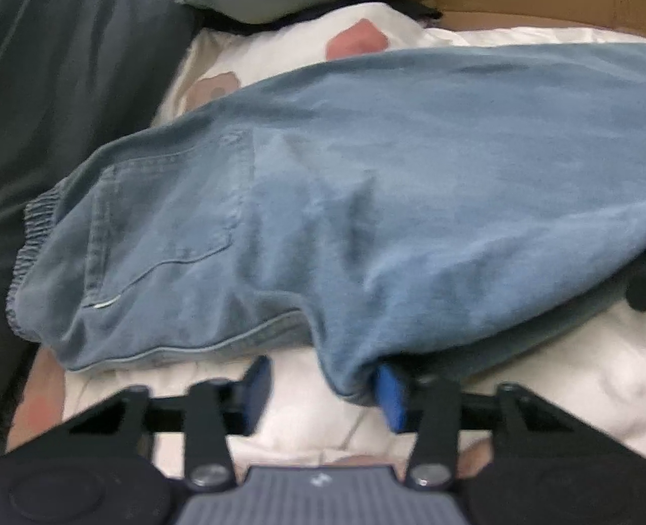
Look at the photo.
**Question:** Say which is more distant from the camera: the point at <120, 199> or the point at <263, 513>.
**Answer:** point at <120, 199>

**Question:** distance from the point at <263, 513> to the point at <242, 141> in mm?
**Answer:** 324

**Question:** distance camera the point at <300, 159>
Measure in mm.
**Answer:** 286

